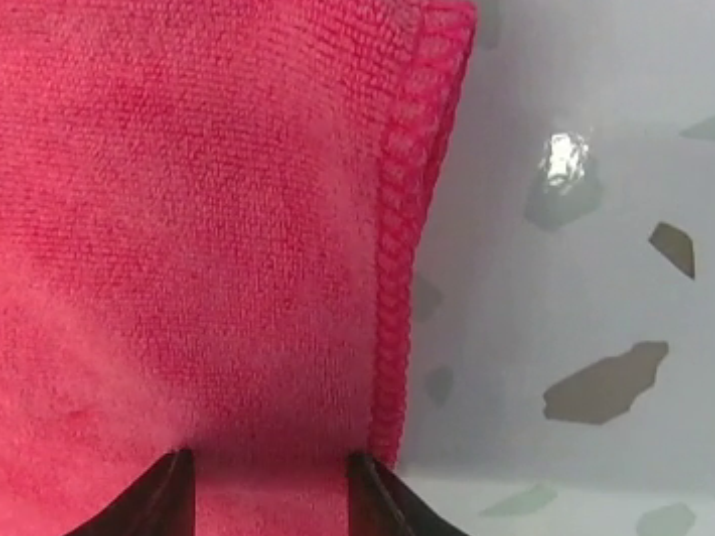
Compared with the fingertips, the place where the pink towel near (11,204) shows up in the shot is higher.
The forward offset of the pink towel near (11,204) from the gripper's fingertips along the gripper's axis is 0.020 m.
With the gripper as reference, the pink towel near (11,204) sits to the left.
